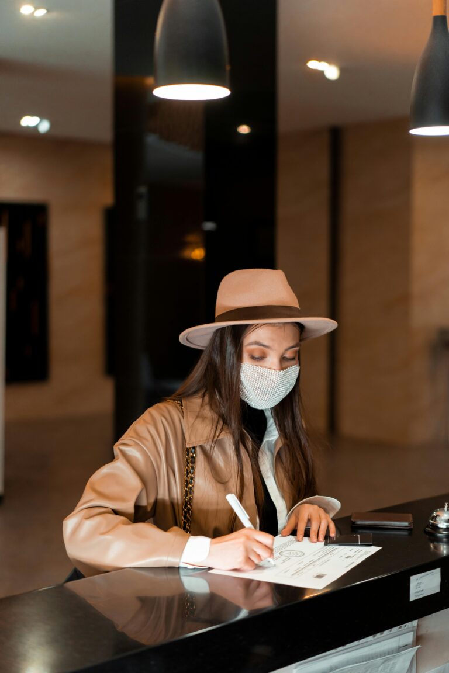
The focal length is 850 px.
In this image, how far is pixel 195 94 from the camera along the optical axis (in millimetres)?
2164

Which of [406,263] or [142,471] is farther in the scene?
[406,263]

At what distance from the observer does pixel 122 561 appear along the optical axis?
74.1 inches

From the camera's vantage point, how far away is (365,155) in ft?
31.3

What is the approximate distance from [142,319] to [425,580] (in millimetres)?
3583

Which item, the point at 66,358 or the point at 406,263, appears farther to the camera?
the point at 66,358

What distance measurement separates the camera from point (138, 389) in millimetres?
5359

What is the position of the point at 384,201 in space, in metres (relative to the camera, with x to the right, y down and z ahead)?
(1.76, -1.48, 9.30)

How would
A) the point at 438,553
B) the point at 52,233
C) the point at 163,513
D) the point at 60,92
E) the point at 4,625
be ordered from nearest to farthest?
the point at 4,625 < the point at 438,553 < the point at 163,513 < the point at 60,92 < the point at 52,233

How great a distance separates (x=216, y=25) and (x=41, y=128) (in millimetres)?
8747

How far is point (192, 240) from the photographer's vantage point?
16.1 ft

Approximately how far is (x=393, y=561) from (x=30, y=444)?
8.05 meters

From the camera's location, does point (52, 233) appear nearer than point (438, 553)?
No

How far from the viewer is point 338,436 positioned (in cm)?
991

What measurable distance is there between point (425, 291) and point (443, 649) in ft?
24.5

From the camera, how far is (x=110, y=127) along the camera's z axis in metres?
10.2

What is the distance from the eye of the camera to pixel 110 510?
6.66 feet

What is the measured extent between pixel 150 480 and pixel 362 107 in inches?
287

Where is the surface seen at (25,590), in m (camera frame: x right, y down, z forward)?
(-1.07, 1.37, 4.54)

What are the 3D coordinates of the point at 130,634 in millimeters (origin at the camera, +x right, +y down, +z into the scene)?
(-161, 509, 1443)

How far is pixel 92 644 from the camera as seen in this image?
1.40 metres

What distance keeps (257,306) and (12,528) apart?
4.10m

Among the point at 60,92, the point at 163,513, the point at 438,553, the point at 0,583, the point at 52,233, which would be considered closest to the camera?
the point at 438,553
